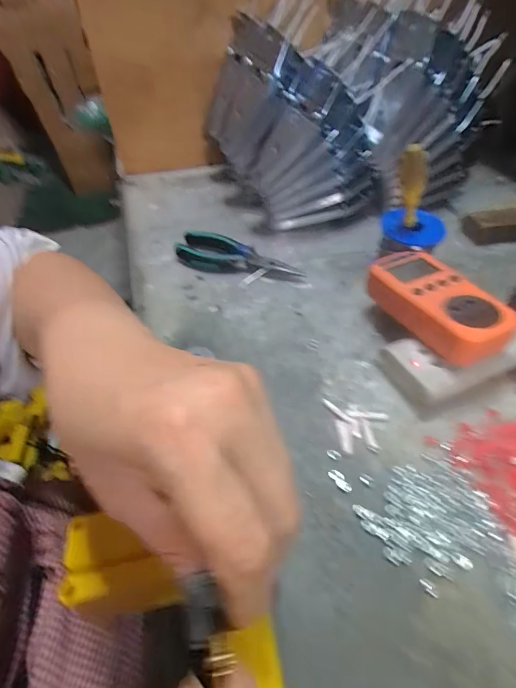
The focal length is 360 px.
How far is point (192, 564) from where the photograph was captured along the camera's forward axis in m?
0.124

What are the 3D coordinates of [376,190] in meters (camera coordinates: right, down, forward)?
(0.161, -0.209, 0.493)

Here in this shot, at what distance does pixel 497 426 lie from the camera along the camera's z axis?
11.53 inches

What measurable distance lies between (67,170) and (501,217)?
2200 mm

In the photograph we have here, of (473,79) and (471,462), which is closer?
(471,462)

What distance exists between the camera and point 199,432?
10.8 cm

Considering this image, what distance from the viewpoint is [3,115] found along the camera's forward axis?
6.723ft

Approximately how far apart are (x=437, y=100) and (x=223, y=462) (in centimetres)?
48.7

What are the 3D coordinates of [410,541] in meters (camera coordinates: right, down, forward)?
(0.102, 0.132, 0.241)

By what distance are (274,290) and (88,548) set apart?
0.292 metres

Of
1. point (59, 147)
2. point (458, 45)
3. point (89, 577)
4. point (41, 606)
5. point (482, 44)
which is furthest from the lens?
point (59, 147)

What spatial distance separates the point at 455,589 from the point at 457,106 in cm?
49.1

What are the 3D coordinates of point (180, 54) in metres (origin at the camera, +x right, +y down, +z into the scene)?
(-0.094, -0.353, 0.440)

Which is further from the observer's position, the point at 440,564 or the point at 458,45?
the point at 458,45

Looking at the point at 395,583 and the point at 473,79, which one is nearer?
the point at 395,583

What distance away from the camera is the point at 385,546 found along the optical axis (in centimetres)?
23.9

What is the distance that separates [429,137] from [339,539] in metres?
0.464

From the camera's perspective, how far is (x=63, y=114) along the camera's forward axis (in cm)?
166.7

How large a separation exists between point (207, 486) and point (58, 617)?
275mm

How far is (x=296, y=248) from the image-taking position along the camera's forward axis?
452mm

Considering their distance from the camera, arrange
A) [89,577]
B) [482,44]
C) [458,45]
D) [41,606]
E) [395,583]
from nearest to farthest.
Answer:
[89,577] < [395,583] < [41,606] < [458,45] < [482,44]

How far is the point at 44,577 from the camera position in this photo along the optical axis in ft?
0.928

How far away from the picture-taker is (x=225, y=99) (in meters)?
0.468
